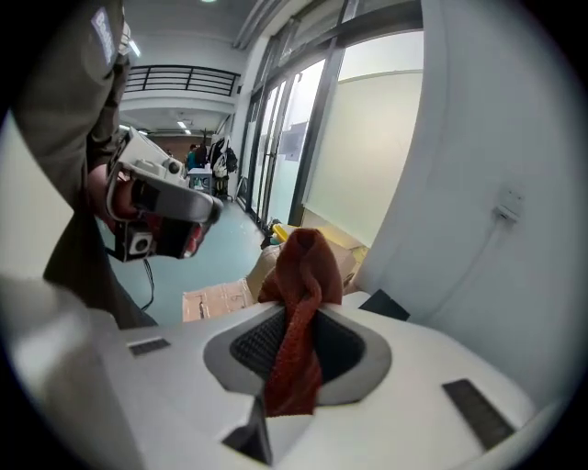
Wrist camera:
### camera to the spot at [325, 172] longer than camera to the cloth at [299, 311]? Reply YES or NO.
YES

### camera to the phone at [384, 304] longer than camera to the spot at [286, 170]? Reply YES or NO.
NO

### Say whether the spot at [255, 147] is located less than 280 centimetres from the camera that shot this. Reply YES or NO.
YES

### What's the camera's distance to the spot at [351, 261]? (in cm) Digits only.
51.7

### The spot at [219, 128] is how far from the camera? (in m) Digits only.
3.244

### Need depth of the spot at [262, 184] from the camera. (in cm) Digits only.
184.7

